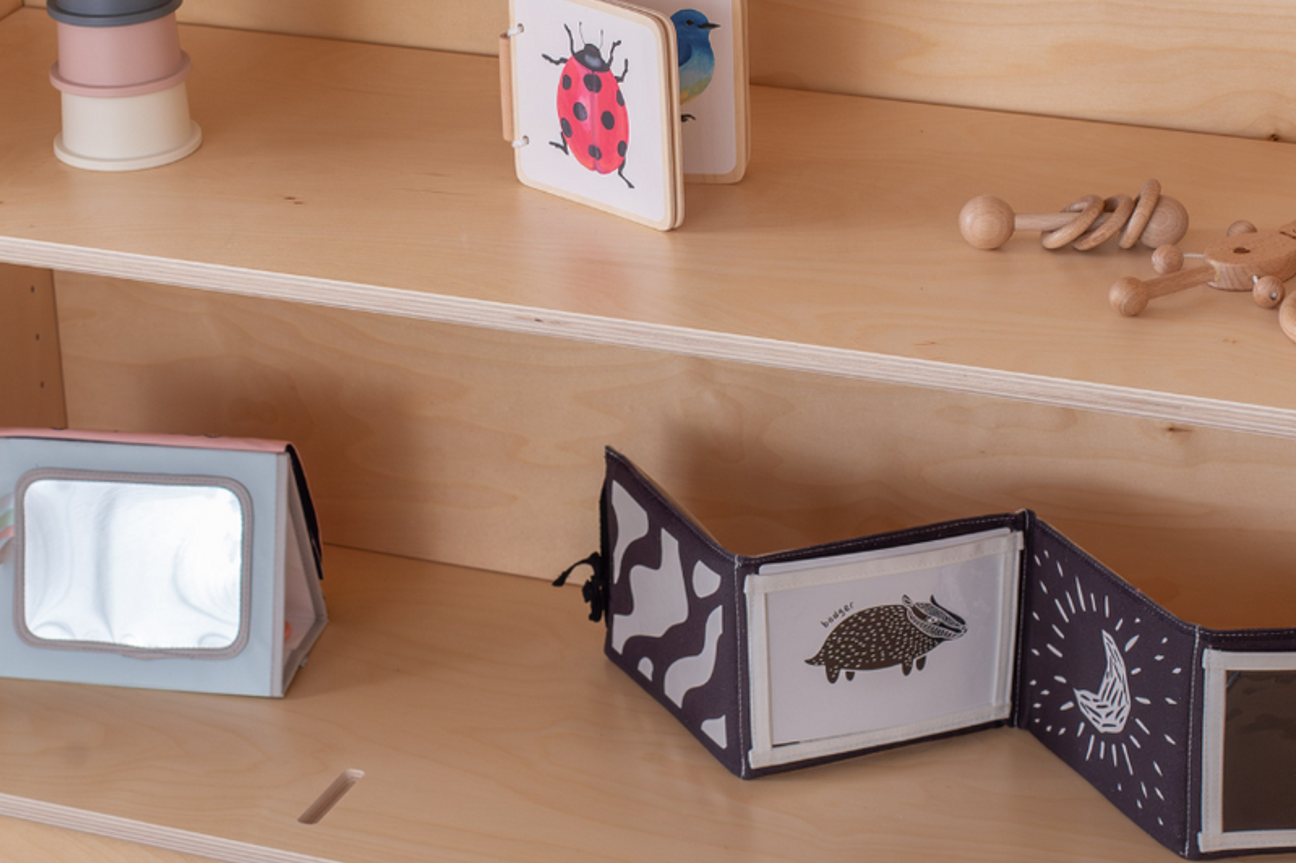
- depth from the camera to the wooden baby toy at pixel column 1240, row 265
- about 171 cm
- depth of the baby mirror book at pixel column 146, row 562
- about 203 cm
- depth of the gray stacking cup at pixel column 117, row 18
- about 185 cm
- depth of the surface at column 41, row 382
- about 217 cm
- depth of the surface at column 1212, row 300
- about 172 cm
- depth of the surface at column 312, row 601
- about 206 cm
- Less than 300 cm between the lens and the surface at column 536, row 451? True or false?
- true
